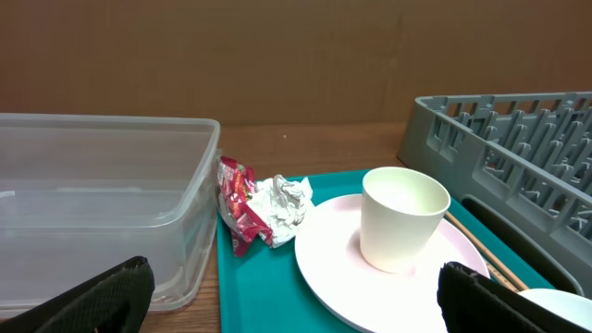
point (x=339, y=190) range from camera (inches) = 16.6
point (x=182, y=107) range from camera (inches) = 22.8
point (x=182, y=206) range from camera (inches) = 8.6
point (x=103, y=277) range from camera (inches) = 3.0
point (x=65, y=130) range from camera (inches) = 13.7
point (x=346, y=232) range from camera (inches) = 13.5
